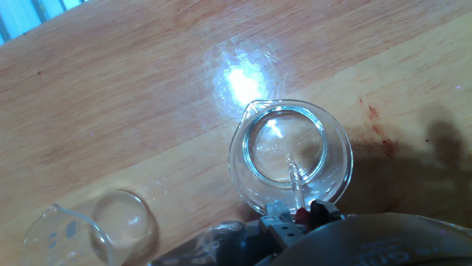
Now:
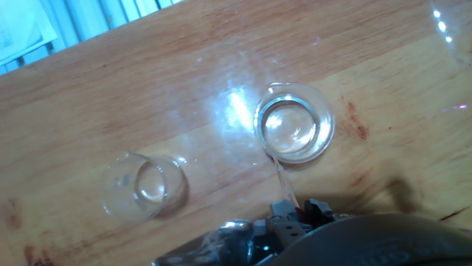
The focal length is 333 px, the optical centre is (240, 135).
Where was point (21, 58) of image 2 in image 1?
out of view
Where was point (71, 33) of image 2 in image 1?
out of view
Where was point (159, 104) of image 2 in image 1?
[114, 121]
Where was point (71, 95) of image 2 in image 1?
[0, 114]
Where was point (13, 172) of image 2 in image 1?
out of view
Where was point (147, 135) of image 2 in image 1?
[100, 162]
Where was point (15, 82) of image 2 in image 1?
out of view
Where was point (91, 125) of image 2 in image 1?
[29, 152]
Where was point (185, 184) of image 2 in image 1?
[154, 225]
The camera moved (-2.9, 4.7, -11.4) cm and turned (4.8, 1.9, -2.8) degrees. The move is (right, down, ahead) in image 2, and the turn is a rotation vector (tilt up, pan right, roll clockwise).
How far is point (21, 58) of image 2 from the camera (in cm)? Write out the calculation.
Match in image 1: out of view, so can't triangulate
Estimated depth ≈ 45.3 cm
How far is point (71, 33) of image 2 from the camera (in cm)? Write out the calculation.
Match in image 1: out of view, so can't triangulate
Estimated depth ≈ 45.1 cm
